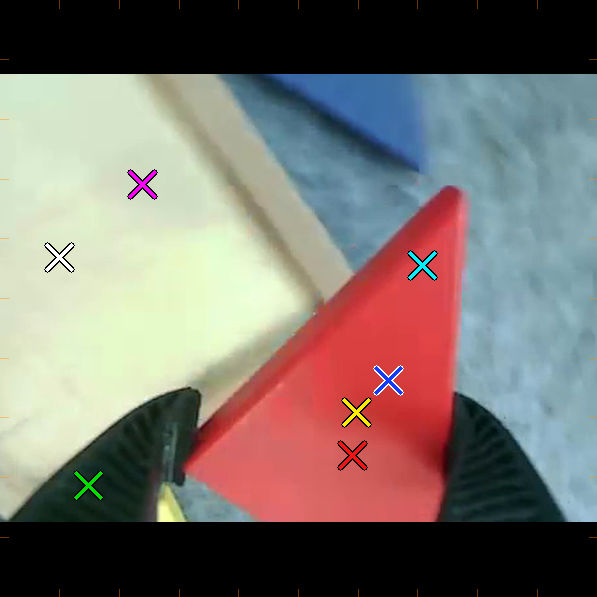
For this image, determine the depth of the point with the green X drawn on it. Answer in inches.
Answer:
3.6 in.
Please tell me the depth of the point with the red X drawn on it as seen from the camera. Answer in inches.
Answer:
4.2 in.
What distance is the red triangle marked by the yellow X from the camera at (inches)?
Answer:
4.1 in.
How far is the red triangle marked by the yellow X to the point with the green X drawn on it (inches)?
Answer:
1.8 in.
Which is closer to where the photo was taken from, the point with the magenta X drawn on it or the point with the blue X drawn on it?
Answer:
The point with the blue X drawn on it.
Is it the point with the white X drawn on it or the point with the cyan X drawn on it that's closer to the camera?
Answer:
The point with the cyan X drawn on it.
